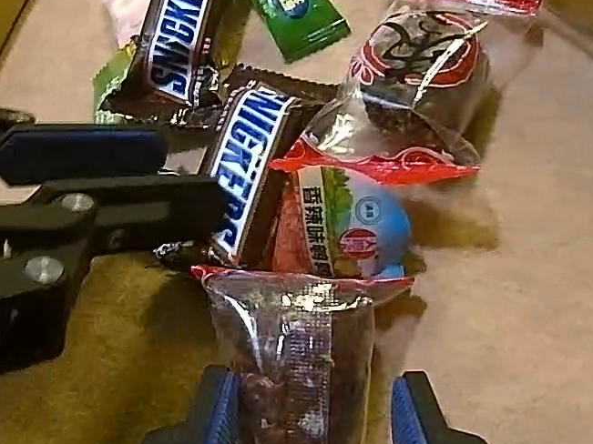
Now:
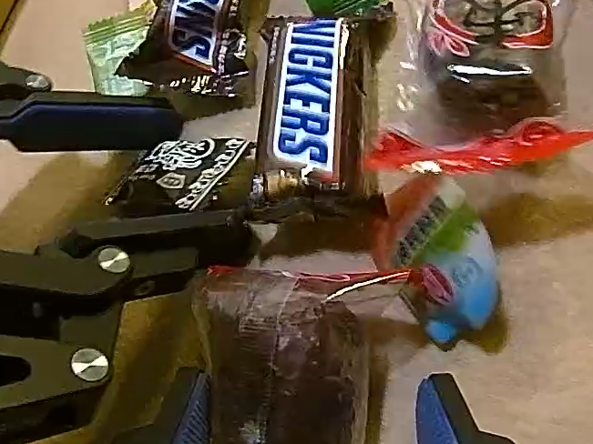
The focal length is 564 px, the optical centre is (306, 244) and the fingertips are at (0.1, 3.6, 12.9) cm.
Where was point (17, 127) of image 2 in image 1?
[3, 156]
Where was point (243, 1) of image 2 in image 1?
[216, 40]
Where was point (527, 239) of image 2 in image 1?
[479, 244]
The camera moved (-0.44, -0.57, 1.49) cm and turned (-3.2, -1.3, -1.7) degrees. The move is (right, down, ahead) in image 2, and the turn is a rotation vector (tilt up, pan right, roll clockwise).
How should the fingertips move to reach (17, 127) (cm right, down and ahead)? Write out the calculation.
In image 1: (3, 156)
Lens distortion: too large to triangulate
Estimated depth ≈ 12.5 cm
Right of the camera ≈ -7.2 cm
Down from the camera ≈ -2.9 cm
Offset = (right, down, depth) − fingertips = (-7.2, -2.9, 12.5) − (0.1, 3.6, 12.9) = (-7.3, -6.5, -0.4) cm
Would closing now pinch that exact spot? no
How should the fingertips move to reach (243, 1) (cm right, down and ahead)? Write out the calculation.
In image 1: (216, 40)
Lens distortion: too large to triangulate
Estimated depth ≈ 16.5 cm
Right of the camera ≈ -2.0 cm
Down from the camera ≈ -7.7 cm
Offset = (right, down, depth) − fingertips = (-2.0, -7.7, 16.5) − (0.1, 3.6, 12.9) = (-2.1, -11.3, 3.6) cm
Would closing now pinch that exact spot? no
